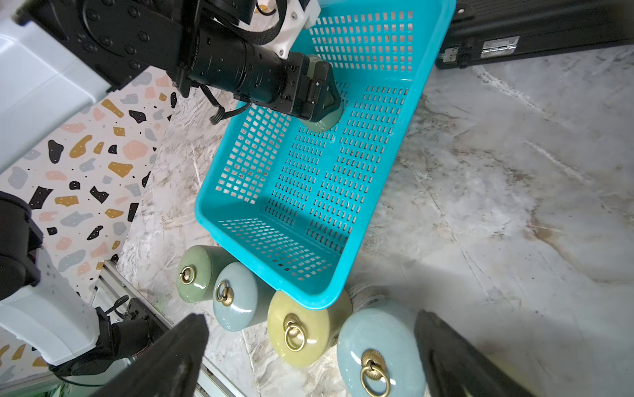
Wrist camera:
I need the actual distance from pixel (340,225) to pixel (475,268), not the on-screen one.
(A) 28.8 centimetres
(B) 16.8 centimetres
B
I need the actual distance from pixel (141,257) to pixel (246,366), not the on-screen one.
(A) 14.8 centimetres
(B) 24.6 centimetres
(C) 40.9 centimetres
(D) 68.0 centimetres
C
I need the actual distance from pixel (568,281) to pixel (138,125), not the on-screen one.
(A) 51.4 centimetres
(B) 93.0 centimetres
B
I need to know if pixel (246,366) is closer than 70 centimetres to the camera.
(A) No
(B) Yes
B
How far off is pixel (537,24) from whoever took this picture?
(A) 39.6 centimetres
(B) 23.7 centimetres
B
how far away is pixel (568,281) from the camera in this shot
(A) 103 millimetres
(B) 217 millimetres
B
